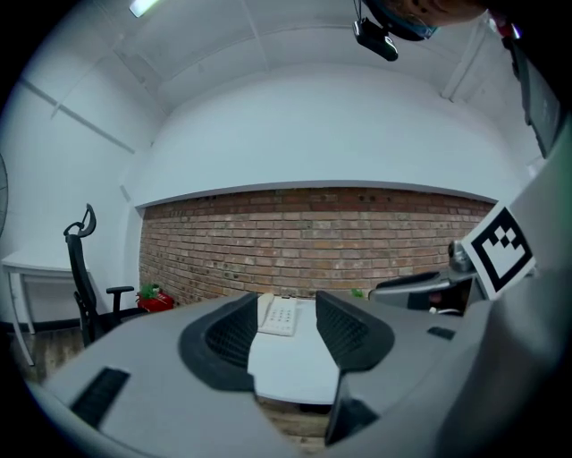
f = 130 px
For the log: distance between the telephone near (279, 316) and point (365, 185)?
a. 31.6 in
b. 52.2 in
a.
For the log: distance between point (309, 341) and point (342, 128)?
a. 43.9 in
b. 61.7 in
a.
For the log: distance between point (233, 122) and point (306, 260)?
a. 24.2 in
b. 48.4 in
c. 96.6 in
b.
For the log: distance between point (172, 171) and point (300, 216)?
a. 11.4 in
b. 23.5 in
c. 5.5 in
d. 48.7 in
d.
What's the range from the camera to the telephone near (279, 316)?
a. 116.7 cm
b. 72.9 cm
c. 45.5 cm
c.
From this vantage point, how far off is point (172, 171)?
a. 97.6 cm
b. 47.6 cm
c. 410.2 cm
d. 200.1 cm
a.
